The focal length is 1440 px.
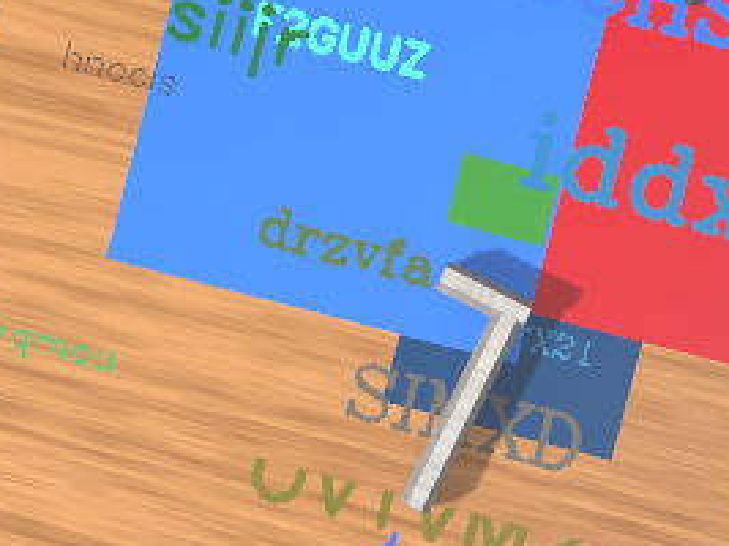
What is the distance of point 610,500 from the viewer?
0.768ft

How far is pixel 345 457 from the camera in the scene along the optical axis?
0.235 metres

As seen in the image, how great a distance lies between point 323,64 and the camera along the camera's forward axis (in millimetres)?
240

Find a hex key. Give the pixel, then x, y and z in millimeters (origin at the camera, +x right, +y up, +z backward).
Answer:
[470, 380], at (17, -17, -231)

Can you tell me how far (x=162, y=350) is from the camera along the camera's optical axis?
0.237m

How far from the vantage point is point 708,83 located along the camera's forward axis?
0.239 meters
